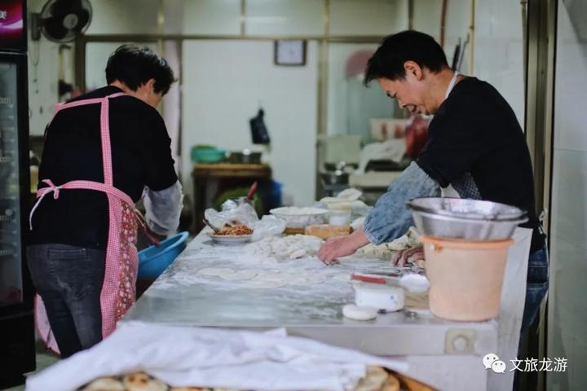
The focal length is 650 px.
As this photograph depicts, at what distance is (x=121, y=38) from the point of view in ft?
26.0

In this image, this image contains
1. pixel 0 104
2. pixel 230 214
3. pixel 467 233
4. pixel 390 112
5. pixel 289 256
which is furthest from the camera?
pixel 390 112

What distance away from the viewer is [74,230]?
257cm

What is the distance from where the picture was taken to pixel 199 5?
809 cm

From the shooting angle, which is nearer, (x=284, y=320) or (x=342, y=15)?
(x=284, y=320)

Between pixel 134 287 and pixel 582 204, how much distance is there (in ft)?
6.46

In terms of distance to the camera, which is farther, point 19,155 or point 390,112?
point 390,112

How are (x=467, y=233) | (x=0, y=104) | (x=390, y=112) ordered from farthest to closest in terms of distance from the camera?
(x=390, y=112)
(x=0, y=104)
(x=467, y=233)

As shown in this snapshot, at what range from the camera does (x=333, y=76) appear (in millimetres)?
8008

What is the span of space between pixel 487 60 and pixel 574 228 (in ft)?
6.71

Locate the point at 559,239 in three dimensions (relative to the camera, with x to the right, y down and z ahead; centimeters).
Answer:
(127, 21, 309)

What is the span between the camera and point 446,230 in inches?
68.5

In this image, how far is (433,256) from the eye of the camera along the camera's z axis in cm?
177

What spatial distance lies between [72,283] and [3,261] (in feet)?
6.33

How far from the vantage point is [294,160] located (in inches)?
324

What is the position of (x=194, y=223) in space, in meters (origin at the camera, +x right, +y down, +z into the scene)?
(-1.22, 0.35, 8.01)

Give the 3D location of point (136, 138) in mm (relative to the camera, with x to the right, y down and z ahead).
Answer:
(-640, -231, 2652)

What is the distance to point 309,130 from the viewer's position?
322 inches

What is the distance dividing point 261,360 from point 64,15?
629 centimetres

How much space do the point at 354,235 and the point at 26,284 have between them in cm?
263

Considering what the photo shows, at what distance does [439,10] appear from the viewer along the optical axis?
22.7 feet

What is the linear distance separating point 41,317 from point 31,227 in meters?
1.81

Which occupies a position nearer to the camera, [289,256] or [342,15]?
[289,256]
